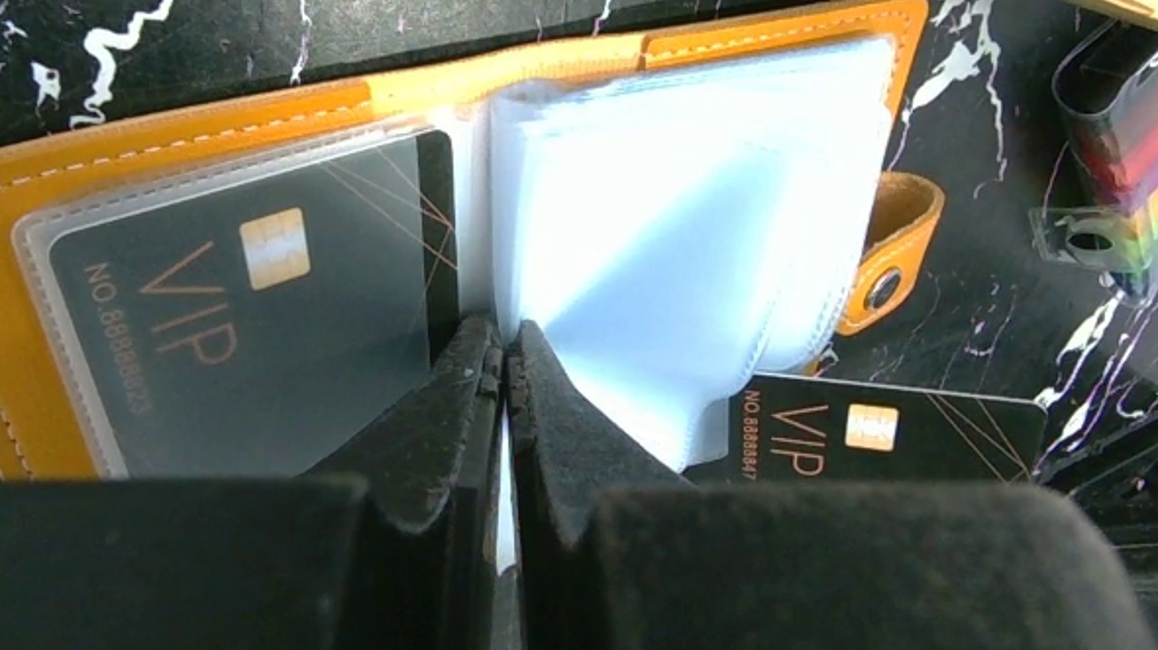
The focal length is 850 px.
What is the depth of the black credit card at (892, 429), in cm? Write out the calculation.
True size ≈ 5.5 cm
Opposite edges: (729, 429), (1043, 429)
Size in the image = 1043 - 729 = 314 px
Depth = focal length · true size / size in the image = 850 · 5.5 / 314 = 14.9 cm
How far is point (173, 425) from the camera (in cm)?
12.0
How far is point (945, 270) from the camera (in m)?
0.218
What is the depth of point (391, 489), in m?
0.075
